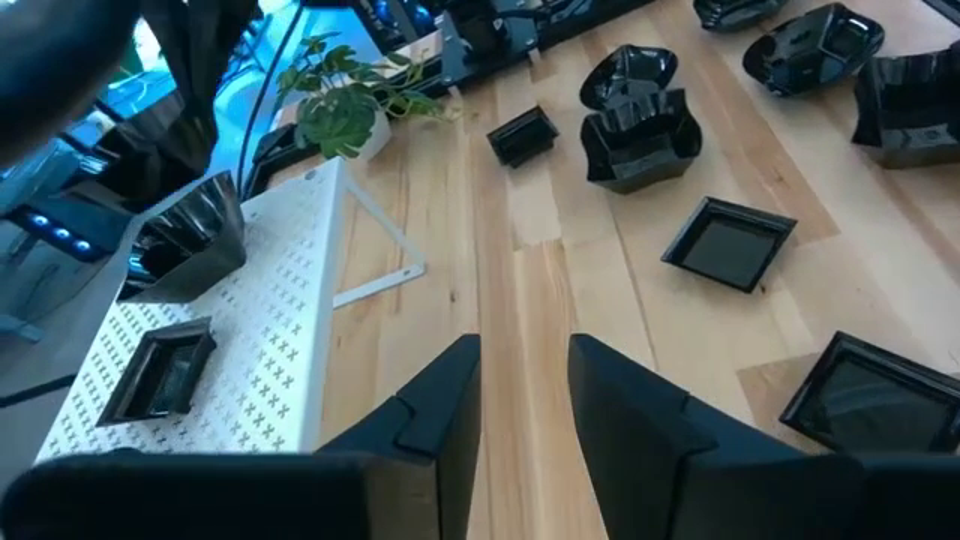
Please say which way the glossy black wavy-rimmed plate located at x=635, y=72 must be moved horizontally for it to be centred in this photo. left
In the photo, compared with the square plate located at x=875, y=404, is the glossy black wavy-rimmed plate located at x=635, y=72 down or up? up
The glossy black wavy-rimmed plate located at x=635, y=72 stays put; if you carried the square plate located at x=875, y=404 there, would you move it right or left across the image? left
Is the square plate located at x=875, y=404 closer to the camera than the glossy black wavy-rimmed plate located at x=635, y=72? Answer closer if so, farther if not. closer
